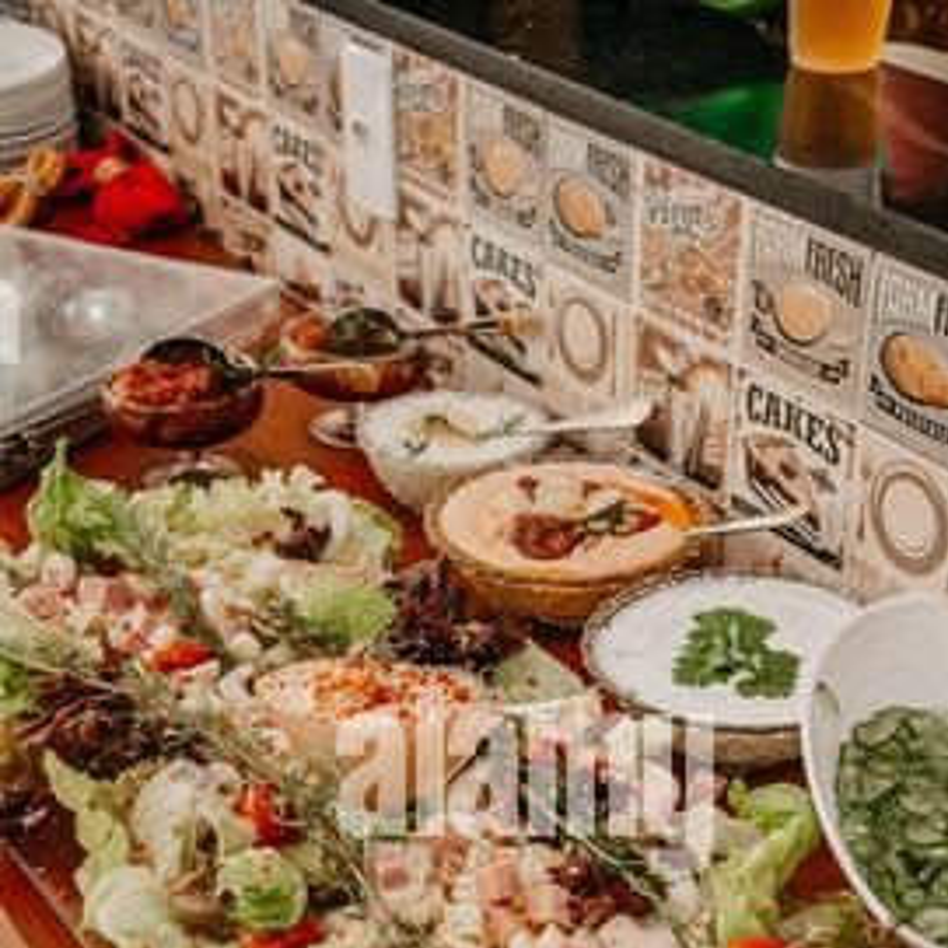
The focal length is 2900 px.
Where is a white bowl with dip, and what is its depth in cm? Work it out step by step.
Position in the image: (446, 439)
Opposite edges: (365, 453), (543, 421)
Apparent size = sqrt((543 - 365)^2 + (453 - 421)^2) = 181 px
True size ≈ 15.1 cm
Distance from the camera = focal length * true size / apparent size = 2900 * 15.1 / 181 = 241.9 cm
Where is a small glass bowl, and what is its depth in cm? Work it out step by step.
Position in the image: (183, 425)
Opposite edges: (106, 418), (243, 432)
Apparent size = sqrt((243 - 106)^2 + (432 - 418)^2) = 138 px
True size ≈ 11.3 cm
Distance from the camera = focal length * true size / apparent size = 2900 * 11.3 / 138 = 237.5 cm
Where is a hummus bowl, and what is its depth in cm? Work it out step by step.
Position in the image: (564, 533)
Opposite edges: (432, 540), (711, 519)
Apparent size = sqrt((711 - 432)^2 + (540 - 519)^2) = 280 px
True size ≈ 21.7 cm
Distance from the camera = focal length * true size / apparent size = 2900 * 21.7 / 280 = 224.8 cm
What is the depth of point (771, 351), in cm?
221.1
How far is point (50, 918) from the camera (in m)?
1.974
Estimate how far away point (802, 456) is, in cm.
222.1
